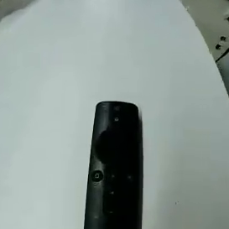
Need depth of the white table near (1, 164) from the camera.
13.8 centimeters.
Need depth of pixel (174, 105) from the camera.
17.3 centimeters.
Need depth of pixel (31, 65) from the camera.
20.9 centimeters.
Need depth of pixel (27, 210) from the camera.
11.7 centimeters.
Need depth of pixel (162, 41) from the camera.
23.8 centimeters.
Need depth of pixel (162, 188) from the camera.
12.8 centimeters.
